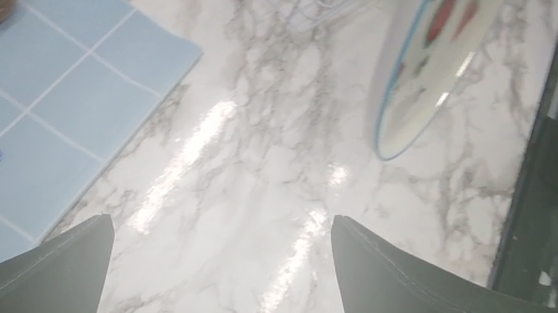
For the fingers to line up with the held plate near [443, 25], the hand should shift 0.15m to the right.
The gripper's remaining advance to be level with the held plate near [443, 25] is 0.18m.
